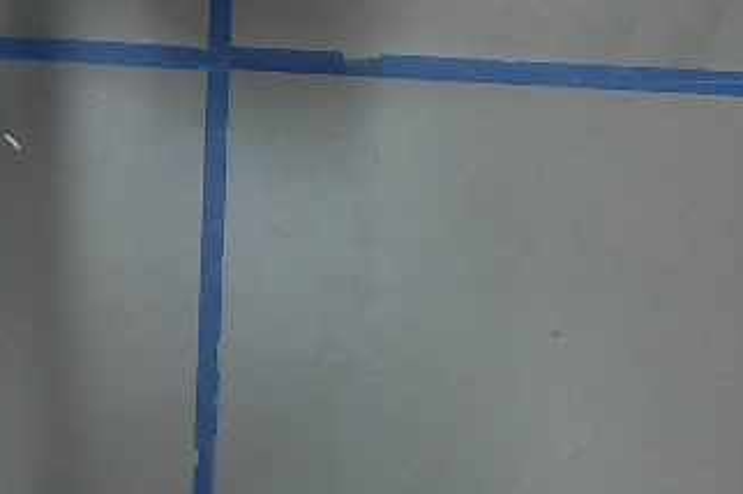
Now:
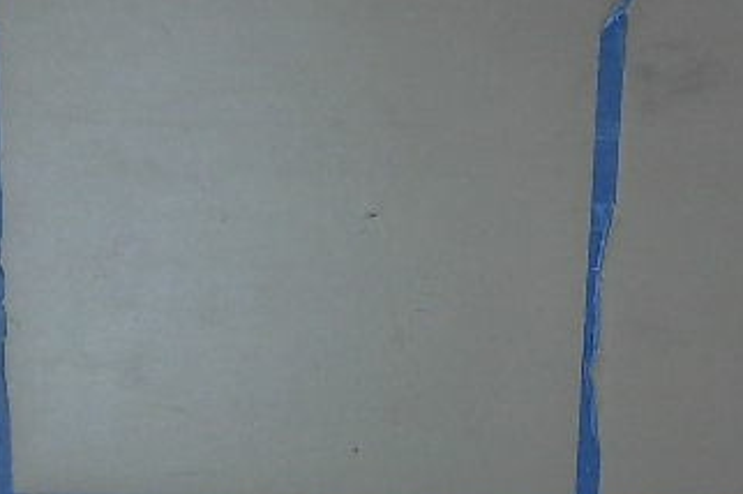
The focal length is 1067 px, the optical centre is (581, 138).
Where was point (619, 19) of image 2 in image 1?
out of view
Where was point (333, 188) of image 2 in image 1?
[521, 307]
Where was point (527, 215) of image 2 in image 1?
[704, 341]
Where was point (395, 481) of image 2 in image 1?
out of view
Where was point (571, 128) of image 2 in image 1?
out of view
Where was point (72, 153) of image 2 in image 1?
[286, 266]
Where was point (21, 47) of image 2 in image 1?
[248, 168]
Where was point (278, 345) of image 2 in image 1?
[462, 456]
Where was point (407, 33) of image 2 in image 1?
[595, 163]
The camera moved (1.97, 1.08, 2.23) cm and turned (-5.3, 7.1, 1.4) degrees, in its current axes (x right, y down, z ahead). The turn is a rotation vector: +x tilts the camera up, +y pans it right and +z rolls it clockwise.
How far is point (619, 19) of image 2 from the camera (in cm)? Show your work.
Same point in image 1: out of view, so can't triangulate
Depth by eye ≈ 42.4 cm
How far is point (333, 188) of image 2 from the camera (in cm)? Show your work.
Same point in image 1: (521, 307)
Lens distortion: small
With the camera's turn undone = (521, 307) rotated by (5.3, -7.1, -1.4) degrees = (391, 212)
Shift in x = 391 - 333 = 58 px
Pixels from centre = 391 - 581 = -190 px
Depth = (focal length · move right - pixels from centre · move ahead) / shift = (1067 · 1.97 - (-190) · 2.23) / 58 = (2101.99 - (-423.7)) / 58 = 2525.69 / 58 = 43.5 cm
